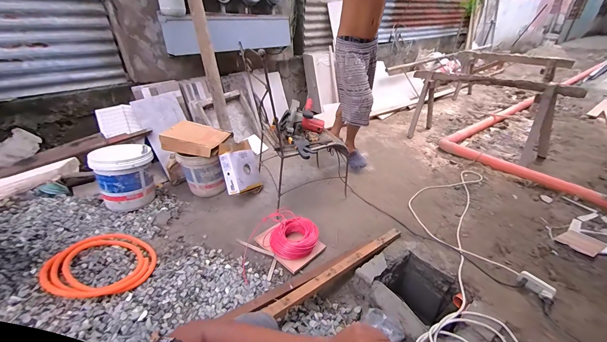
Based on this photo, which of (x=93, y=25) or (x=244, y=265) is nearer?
(x=244, y=265)

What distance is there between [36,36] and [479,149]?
10.638 ft

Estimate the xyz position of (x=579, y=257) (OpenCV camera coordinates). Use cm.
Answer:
(131.4, 41.2, 125.1)

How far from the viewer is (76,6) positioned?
164.1 cm

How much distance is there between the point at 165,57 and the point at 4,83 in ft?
2.90

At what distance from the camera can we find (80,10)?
165.9 centimetres

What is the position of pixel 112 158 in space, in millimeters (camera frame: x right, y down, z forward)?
(-1091, -72, 1505)

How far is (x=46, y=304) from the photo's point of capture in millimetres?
952

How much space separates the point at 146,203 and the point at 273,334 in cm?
145.8

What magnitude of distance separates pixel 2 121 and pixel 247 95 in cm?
151.4

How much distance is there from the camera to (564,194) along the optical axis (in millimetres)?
1683

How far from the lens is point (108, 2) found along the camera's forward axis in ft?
5.29

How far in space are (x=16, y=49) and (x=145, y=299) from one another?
165.0cm

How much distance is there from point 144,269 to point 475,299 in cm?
140.4

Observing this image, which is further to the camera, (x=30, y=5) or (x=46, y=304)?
(x=30, y=5)

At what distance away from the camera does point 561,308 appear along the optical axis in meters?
1.00

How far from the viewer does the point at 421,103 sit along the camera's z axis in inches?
97.94

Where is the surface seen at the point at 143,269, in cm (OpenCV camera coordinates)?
(-73.0, 44.6, 119.8)

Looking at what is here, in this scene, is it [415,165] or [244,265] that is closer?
[244,265]

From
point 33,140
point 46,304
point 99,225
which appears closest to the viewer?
point 46,304

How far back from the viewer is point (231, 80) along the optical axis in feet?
7.42

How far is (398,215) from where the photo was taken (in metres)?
1.56

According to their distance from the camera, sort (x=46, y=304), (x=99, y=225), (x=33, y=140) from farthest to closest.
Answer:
(x=33, y=140) → (x=99, y=225) → (x=46, y=304)
